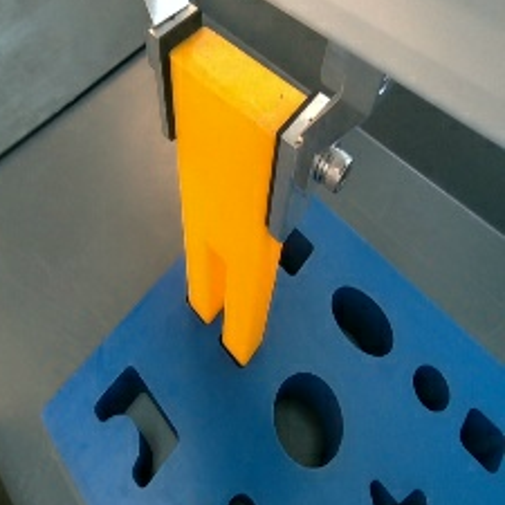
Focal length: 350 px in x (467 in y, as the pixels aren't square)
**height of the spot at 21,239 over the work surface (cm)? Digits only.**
0.0

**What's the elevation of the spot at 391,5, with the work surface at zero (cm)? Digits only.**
23.5

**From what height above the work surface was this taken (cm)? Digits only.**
27.3

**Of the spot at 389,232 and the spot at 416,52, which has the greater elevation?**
spot at 416,52

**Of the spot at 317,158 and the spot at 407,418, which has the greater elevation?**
spot at 317,158

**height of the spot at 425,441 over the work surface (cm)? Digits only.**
4.8

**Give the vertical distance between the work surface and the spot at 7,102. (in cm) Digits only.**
2.2

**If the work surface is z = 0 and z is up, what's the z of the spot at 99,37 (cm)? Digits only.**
2.1

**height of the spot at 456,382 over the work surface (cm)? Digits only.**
4.9

